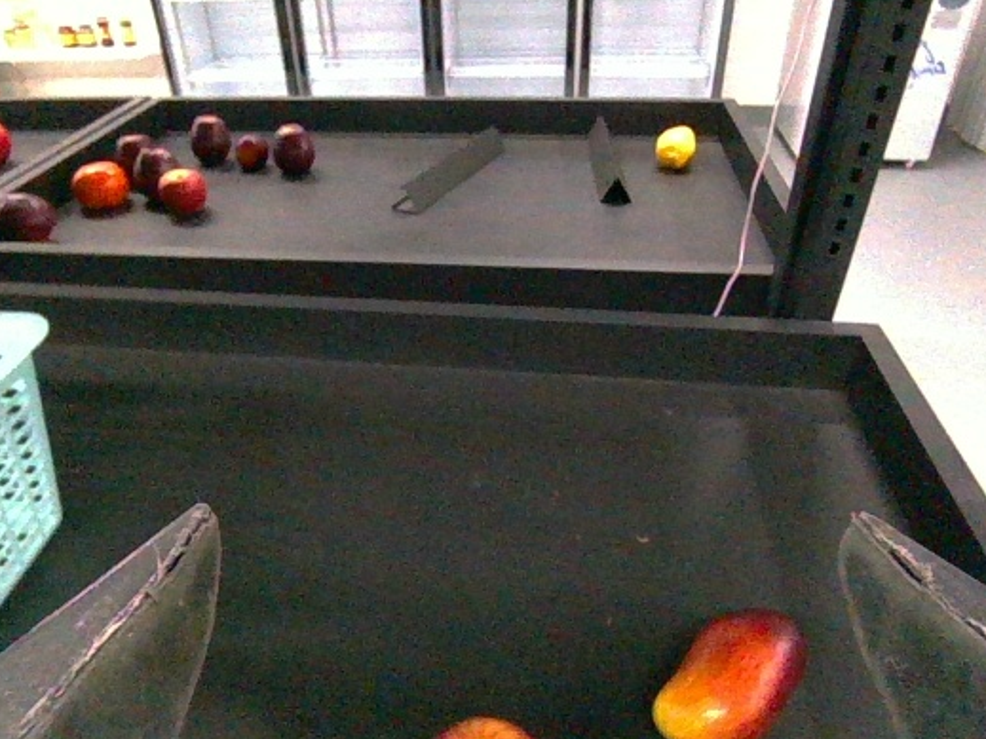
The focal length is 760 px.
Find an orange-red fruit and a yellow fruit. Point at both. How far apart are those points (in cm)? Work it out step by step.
Orange-red fruit: pixel (97, 187), depth ≈ 123.5 cm
Yellow fruit: pixel (677, 141), depth ≈ 127.7 cm
Gap in the image plane ≈ 96.6 cm
Depth gap = 127.7 - 123.5 = 4.2 cm
Straight-line distance = sqrt(gap in the image plane^2 + depth gap^2) = sqrt(96.6^2 + 4.2^2) = 96.7 cm
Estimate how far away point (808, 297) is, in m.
0.776
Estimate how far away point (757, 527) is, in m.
0.637
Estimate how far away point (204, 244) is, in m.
1.111
